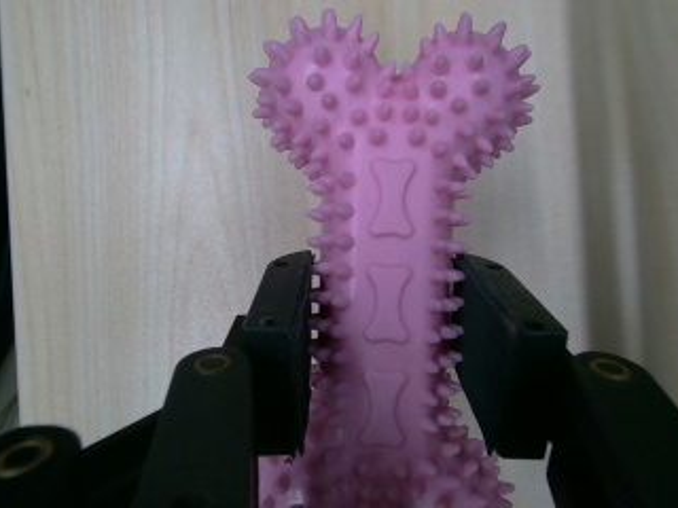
Question: Say which is nearer to the lens: the spot at pixel x=310, y=138 or the spot at pixel x=672, y=144.
Answer: The spot at pixel x=310, y=138

Question: How far apart are the spot at pixel x=626, y=94 and the spot at pixel x=335, y=238 in real space, point to point?
Answer: 13.5cm

Question: Less than 7.6cm from the camera: is that where the spot at pixel x=626, y=94 is?
Answer: No

